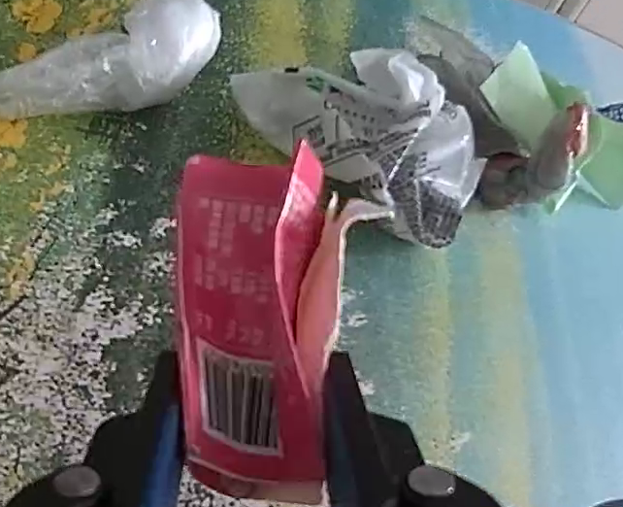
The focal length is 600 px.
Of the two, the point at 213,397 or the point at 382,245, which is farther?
the point at 382,245

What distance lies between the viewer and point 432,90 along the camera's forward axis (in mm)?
194

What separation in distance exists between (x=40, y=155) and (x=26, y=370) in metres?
0.078

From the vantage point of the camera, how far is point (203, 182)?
4.82 inches

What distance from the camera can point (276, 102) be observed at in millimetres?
203

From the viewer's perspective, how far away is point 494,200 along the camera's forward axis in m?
0.239

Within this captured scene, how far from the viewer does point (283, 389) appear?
0.111 metres

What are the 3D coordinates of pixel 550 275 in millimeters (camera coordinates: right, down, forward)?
(101, 10, 236)

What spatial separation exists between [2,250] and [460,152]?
155mm

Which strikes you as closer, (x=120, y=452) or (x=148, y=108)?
(x=120, y=452)

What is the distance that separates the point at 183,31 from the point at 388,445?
0.161 metres

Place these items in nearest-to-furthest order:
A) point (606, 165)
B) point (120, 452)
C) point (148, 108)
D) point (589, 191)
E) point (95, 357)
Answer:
point (120, 452) → point (95, 357) → point (148, 108) → point (606, 165) → point (589, 191)

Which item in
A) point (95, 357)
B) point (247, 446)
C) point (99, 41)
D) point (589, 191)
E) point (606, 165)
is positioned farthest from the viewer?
point (589, 191)

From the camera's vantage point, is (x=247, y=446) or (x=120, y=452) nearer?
(x=120, y=452)

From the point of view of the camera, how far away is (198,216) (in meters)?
0.120

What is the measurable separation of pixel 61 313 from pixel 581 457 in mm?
186

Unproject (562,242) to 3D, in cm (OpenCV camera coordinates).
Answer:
(11.2, -0.4, 24.9)

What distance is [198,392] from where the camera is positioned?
112 millimetres

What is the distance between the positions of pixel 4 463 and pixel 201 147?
0.423 feet

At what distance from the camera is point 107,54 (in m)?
0.186

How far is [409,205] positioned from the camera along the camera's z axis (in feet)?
0.646

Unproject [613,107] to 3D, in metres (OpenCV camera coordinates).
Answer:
(0.146, -0.067, 0.254)

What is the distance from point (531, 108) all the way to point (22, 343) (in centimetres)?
21.6
